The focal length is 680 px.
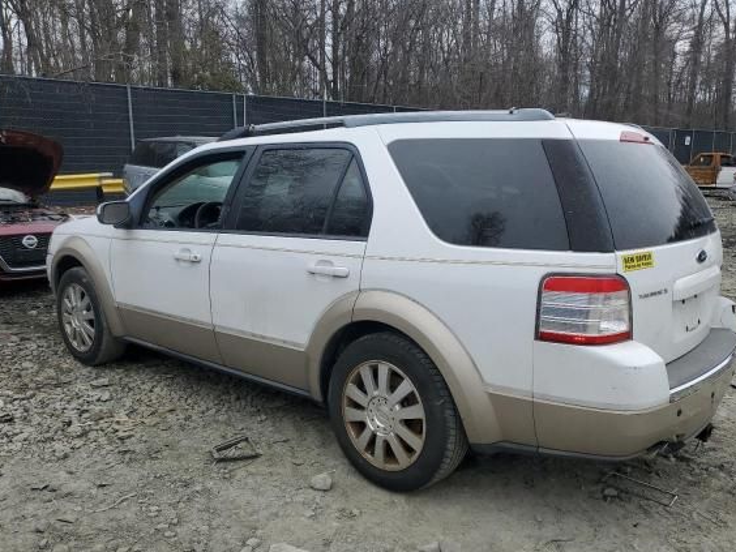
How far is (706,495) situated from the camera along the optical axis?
10.5ft

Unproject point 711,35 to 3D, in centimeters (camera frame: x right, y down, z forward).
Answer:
(2198, -1535, 4311)

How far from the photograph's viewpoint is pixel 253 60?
23527 mm

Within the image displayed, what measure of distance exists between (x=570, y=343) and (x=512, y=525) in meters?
0.94

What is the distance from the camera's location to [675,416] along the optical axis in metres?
2.67

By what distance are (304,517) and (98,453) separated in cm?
132

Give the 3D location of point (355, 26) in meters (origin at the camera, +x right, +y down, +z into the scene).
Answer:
(-0.43, -8.77, 24.11)

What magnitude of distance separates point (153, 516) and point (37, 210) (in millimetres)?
5545

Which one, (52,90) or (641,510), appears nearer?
(641,510)

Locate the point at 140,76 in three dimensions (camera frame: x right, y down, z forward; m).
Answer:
(-5.57, -4.89, 16.91)

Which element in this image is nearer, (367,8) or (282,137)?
(282,137)

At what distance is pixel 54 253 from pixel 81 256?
0.51m

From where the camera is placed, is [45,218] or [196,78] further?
[196,78]

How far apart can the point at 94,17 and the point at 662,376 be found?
16.8 metres

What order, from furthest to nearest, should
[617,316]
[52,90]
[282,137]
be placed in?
1. [52,90]
2. [282,137]
3. [617,316]

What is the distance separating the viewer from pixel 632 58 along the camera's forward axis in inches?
1455

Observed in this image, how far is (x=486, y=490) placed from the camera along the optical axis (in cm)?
325

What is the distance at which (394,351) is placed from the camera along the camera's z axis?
3.04 m

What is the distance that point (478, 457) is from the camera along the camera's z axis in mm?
3556

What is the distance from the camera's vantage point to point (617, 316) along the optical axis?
2587mm

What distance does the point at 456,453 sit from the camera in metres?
2.95

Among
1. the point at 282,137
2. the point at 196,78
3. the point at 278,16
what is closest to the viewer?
the point at 282,137

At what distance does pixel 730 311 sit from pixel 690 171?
26.2 meters
